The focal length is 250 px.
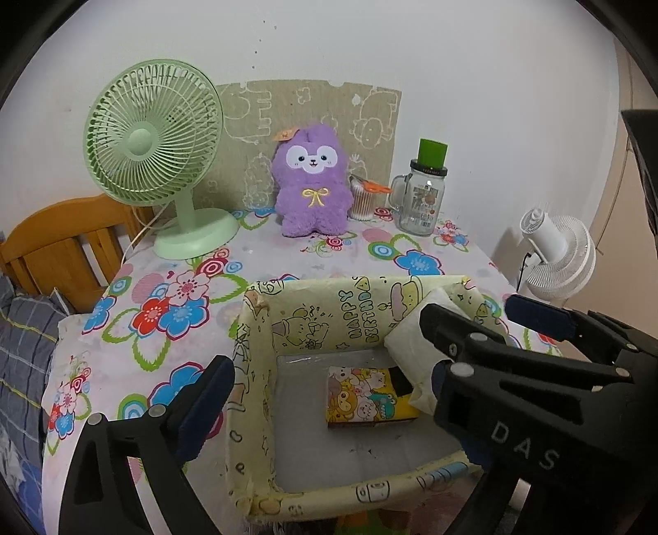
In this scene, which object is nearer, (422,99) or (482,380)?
(482,380)

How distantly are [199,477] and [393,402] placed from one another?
0.577 feet

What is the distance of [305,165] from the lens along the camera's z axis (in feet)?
1.288

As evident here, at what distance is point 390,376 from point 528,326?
120 millimetres

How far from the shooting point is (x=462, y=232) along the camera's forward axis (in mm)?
503

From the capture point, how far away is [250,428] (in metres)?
0.116

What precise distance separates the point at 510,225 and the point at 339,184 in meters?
0.620

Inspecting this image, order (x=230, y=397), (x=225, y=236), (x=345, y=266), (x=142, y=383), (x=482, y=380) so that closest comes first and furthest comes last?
(x=482, y=380) < (x=230, y=397) < (x=142, y=383) < (x=345, y=266) < (x=225, y=236)

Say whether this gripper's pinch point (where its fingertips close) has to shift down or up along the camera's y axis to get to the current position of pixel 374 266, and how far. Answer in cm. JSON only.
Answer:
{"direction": "up", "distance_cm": 6.6}

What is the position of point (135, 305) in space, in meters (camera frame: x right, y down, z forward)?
(-0.280, 0.025, 0.282)

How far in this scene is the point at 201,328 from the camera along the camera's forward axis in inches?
10.50

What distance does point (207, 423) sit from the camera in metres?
0.079

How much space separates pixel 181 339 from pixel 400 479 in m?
0.262

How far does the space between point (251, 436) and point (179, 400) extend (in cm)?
5.6

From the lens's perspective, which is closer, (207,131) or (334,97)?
(207,131)

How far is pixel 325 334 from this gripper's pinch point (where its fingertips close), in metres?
0.087

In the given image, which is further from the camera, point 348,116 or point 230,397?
point 348,116

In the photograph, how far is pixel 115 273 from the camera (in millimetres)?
500

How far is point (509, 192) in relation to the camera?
0.580 meters

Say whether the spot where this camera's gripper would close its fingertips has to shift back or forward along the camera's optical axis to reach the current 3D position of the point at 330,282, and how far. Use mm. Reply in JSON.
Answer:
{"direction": "forward", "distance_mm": 61}

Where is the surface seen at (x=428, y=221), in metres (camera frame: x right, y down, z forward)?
(0.183, -0.125, 0.440)

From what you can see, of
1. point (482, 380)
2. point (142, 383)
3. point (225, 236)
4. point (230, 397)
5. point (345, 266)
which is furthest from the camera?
point (225, 236)

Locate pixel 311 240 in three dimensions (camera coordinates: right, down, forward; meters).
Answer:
(-0.033, -0.080, 0.427)

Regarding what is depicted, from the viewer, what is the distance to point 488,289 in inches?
14.01

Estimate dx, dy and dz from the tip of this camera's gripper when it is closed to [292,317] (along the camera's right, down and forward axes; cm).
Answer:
(-3.1, -1.1, 7.1)

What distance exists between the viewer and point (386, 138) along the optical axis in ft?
1.528

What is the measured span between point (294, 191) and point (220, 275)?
0.597 ft
